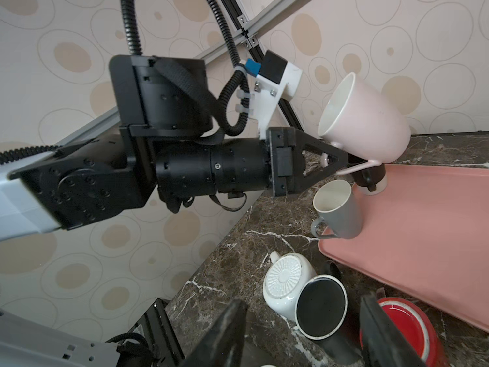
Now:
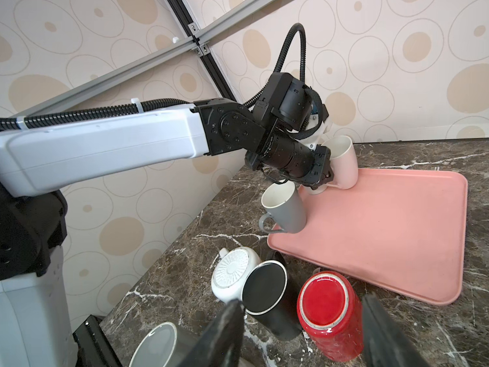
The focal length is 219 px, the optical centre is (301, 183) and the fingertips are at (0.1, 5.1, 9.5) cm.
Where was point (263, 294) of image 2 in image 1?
[321, 315]
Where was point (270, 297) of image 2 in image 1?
[328, 319]
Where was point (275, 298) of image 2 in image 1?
[335, 322]
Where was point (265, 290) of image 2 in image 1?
[323, 311]
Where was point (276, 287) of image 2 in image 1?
[335, 309]
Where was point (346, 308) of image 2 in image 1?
[427, 352]
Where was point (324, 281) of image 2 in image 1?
[395, 311]
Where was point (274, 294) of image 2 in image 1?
[333, 317]
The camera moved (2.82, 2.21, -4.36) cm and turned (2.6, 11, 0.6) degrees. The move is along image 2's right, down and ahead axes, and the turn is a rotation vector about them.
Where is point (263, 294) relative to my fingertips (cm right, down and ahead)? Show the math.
In image 1: (321, 315)
Lens distortion: small
Corrected for the turn = (321, 315) rotated by (-2.6, -11, -0.6) degrees = (280, 329)
Shift in y = 329 - 294 = 35 px
Pixels from centre = 329 - 183 = 146 px
Depth = (focal length × move down - pixels from centre × move ahead) / shift = (219 × 2.21 - 146 × (-4.36)) / 35 = (483.99 - (-636.56)) / 35 = 1120.55 / 35 = 32.0 cm
Right of the camera ≈ -5.5 cm
Down from the camera ≈ 15.0 cm
From the fingertips = (right, down, depth) - fingertips = (-5.5, 15.0, 32.0) - (0.1, 5.1, 9.5) = (-5.6, 9.9, 22.5) cm
Between the fingers? no
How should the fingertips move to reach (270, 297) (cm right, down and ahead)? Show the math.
In image 1: (328, 319)
Lens distortion: small
Corrected for the turn = (328, 319) rotated by (-2.6, -11, -0.6) degrees = (287, 332)
Shift in y = 332 - 297 = 35 px
Pixels from centre = 332 - 183 = 149 px
Depth = (focal length × move down - pixels from centre × move ahead) / shift = (219 × 2.21 - 149 × (-4.36)) / 35 = (483.99 - (-649.64)) / 35 = 1133.63 / 35 = 32.4 cm
Right of the camera ≈ -4.6 cm
Down from the camera ≈ 15.6 cm
From the fingertips = (right, down, depth) - fingertips = (-4.6, 15.6, 32.4) - (0.1, 5.1, 9.5) = (-4.7, 10.5, 22.9) cm
Between the fingers? no
